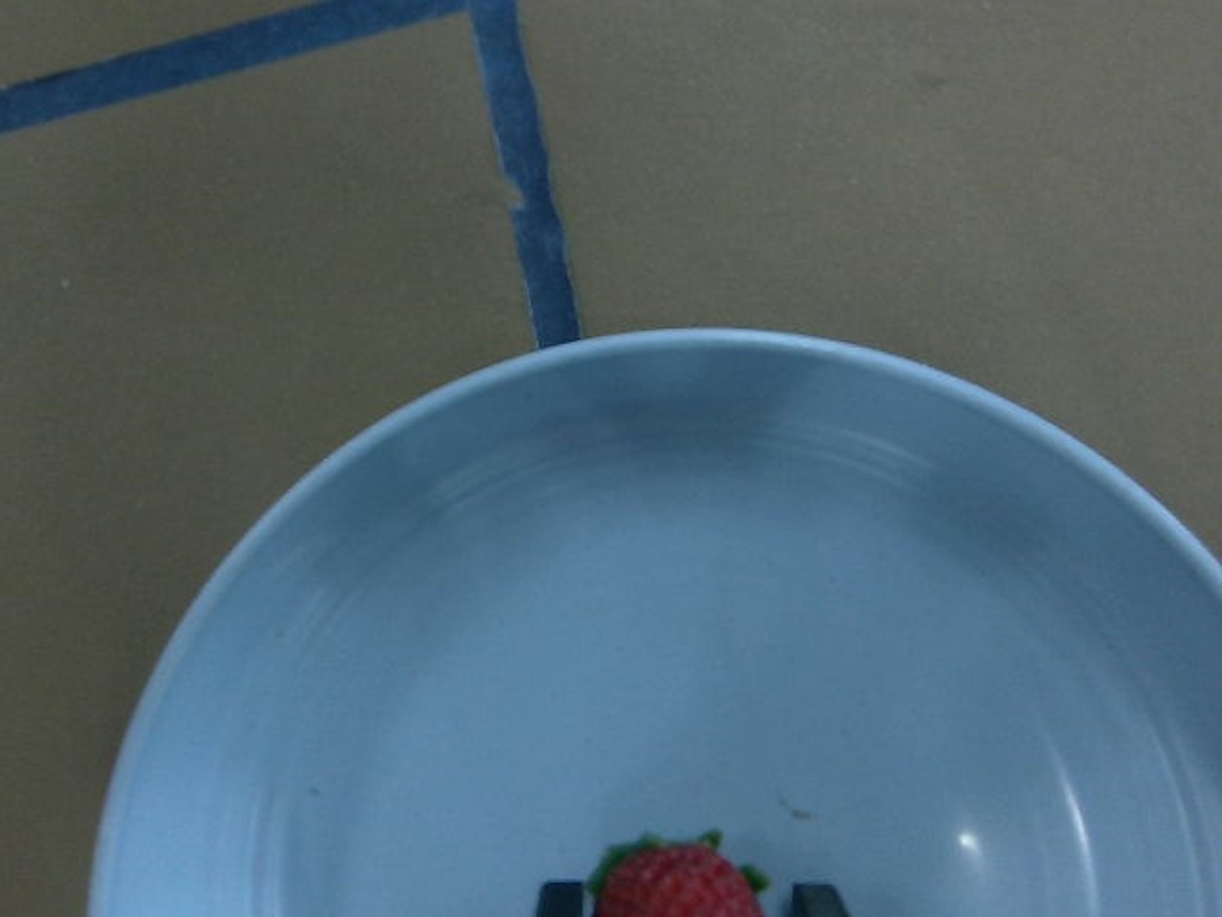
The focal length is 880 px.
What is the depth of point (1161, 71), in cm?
16.1
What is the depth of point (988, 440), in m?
0.137
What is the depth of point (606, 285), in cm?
16.8
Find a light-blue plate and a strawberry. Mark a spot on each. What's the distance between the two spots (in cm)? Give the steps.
Light-blue plate: at (791, 593), depth ≈ 15.6 cm
Strawberry: at (652, 877), depth ≈ 14.3 cm
Offset across the image ≈ 5.1 cm
Depth offset = 15.6 − 14.3 = 1.3 cm
Distance = √(offset across the image² + depth offset²) = √(5.1² + 1.3²) = 5.3 cm
